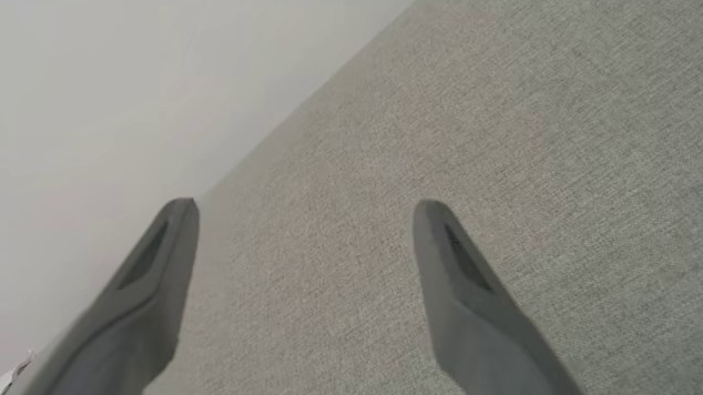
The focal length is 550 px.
The surface at (x=144, y=2) and the surface at (x=370, y=211): which of them is farther from the lens?
A. the surface at (x=370, y=211)
B. the surface at (x=144, y=2)
B.
what is distance of the surface at (x=387, y=358) to the camera
A. 22.6 cm
B. 15.0 cm
C. 33.9 cm
D. 50.9 cm
A.
What depth does the camera see the surface at (x=119, y=391) at?
A. 2.0 cm
B. 7.6 cm
C. 3.9 cm
B.
How far is the surface at (x=77, y=299) from where the picture was taken?
A. 79.0 cm
B. 164.3 cm
A.
What distance separates the surface at (x=122, y=51) from the camera?
A. 57.7 cm
B. 22.6 cm
C. 36.1 cm
A.
